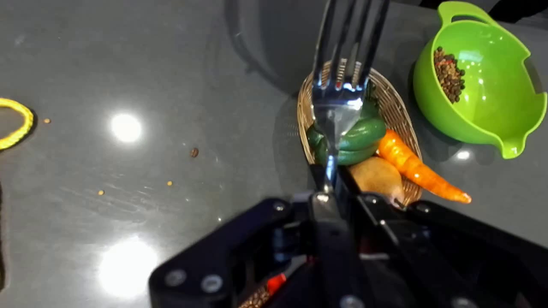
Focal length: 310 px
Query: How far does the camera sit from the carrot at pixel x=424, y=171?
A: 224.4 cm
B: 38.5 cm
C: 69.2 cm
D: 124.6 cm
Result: B: 38.5 cm
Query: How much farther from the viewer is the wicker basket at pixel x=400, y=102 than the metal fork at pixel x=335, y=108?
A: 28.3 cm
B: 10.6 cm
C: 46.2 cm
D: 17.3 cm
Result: A: 28.3 cm
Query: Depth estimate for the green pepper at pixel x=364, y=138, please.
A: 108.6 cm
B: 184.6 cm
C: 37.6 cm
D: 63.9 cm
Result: C: 37.6 cm
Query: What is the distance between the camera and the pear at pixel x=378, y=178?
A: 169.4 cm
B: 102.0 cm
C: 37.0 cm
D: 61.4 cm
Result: C: 37.0 cm
